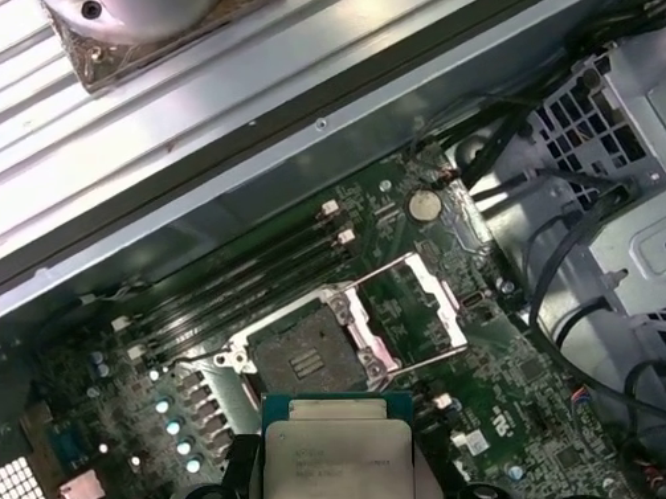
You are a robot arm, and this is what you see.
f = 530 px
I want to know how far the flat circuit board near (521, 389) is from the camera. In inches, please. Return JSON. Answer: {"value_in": 13.1}
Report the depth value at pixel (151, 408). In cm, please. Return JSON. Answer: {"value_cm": 32.5}
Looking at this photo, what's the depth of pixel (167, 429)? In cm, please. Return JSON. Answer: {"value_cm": 31.7}
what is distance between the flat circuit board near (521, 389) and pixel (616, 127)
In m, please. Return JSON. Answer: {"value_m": 0.163}
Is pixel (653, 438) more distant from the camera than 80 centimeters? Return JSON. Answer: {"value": false}
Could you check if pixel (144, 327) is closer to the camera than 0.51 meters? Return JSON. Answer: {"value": true}
